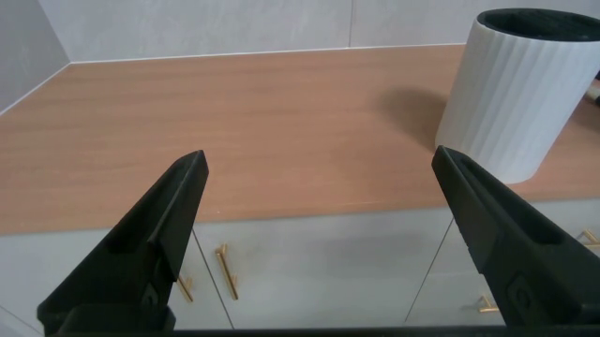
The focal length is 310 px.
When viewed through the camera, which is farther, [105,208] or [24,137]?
[24,137]

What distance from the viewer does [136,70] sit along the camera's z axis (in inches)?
29.29

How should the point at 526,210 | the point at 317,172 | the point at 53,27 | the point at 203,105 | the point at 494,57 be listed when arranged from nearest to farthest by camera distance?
1. the point at 526,210
2. the point at 494,57
3. the point at 317,172
4. the point at 203,105
5. the point at 53,27

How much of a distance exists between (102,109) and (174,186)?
61.1cm

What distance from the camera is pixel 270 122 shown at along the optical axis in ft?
1.799

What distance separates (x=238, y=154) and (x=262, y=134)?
6.8 cm

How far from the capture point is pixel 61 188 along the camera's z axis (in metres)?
0.417

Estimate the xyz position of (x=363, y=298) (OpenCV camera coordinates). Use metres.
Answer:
(0.133, 0.265, 0.628)

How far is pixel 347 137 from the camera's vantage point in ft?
1.678

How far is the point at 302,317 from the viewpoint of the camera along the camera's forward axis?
0.668m

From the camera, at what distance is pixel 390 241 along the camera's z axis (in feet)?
1.585

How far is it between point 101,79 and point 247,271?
1.901 ft

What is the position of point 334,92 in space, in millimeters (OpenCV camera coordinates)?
(73, -171, 646)

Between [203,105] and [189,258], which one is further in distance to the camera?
[203,105]

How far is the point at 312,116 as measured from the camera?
1.849 feet

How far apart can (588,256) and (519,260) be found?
1.4 centimetres

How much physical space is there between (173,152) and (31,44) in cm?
52.8

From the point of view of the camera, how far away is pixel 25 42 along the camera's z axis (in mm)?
663

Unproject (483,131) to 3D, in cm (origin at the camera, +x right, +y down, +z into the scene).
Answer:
(24.0, -5.3, 39.2)

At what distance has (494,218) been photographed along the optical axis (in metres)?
0.086

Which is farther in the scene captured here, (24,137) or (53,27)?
(53,27)

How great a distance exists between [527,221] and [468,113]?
36.4 cm

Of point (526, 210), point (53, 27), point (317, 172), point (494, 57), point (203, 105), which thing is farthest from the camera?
point (53, 27)
